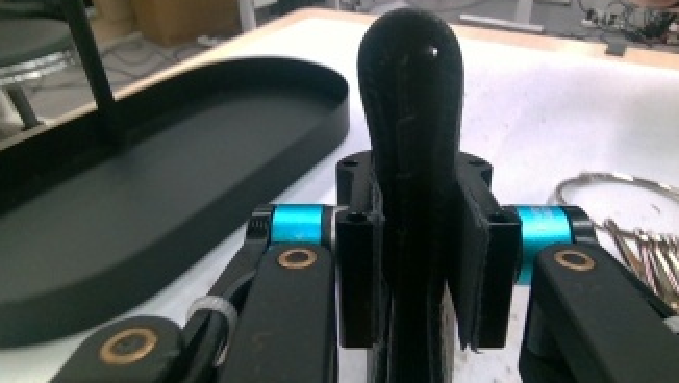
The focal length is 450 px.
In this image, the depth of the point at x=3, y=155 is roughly 29 centimeters.
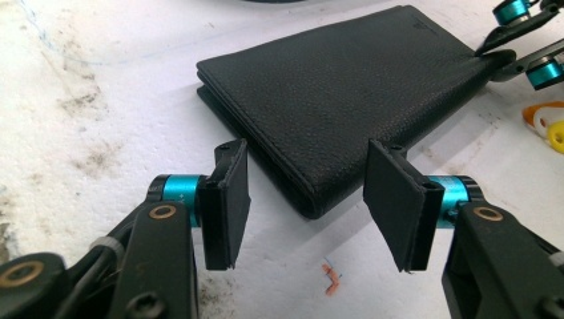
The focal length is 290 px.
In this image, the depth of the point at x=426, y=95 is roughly 16 centimeters.
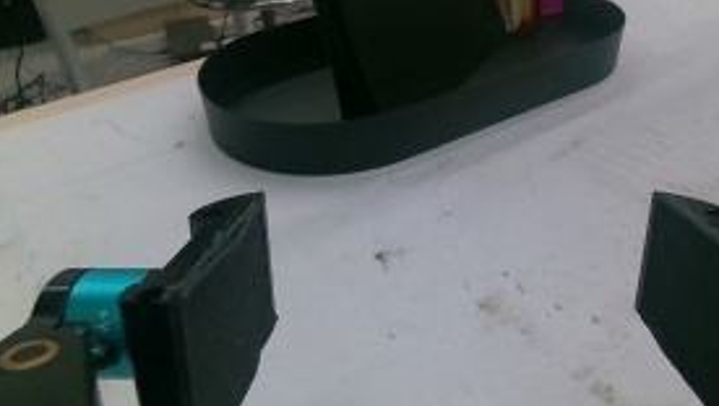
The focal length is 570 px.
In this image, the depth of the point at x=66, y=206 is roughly 29 centimeters.
